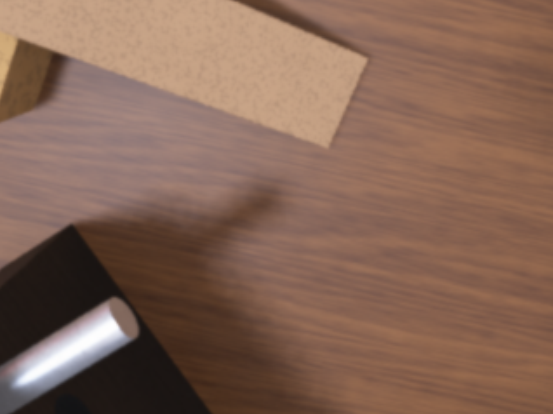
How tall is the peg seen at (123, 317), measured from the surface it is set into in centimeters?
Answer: 5.1 centimetres
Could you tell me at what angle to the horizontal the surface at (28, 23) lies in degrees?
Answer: 21°
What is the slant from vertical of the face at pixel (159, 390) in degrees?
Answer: 0°
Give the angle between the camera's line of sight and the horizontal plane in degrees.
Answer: 75°
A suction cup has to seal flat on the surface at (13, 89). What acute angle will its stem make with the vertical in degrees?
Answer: 90°
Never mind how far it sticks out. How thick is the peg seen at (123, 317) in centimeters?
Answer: 1.4 centimetres
